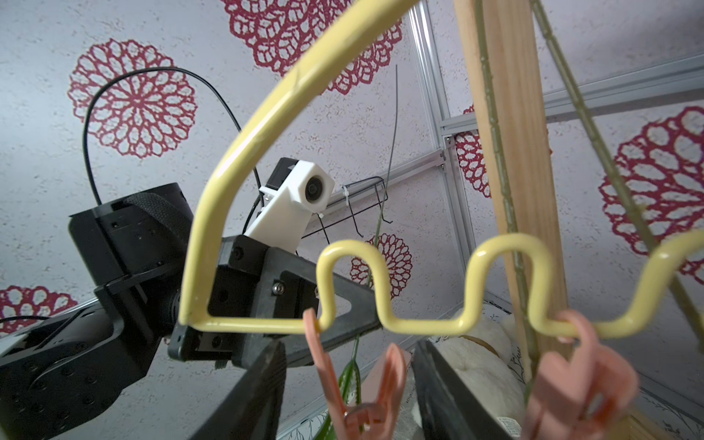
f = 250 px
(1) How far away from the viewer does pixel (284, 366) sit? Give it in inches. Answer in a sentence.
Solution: From the lens, pixel (284, 366) is about 3.3 inches away.
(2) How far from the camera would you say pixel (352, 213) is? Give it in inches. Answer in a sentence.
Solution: Pixel (352, 213) sits 21.1 inches from the camera.
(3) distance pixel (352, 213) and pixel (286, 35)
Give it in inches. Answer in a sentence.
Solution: Pixel (352, 213) and pixel (286, 35) sit about 13.5 inches from each other.
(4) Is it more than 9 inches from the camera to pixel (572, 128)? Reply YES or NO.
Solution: YES
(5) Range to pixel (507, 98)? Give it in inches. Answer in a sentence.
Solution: The camera sees pixel (507, 98) at a depth of 7.4 inches.
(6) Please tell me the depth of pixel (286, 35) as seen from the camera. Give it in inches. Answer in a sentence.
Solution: Pixel (286, 35) is at a depth of 18.2 inches.
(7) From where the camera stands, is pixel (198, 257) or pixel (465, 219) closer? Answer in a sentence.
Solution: Looking at pixel (198, 257) and pixel (465, 219), the camera sits closer to pixel (198, 257).
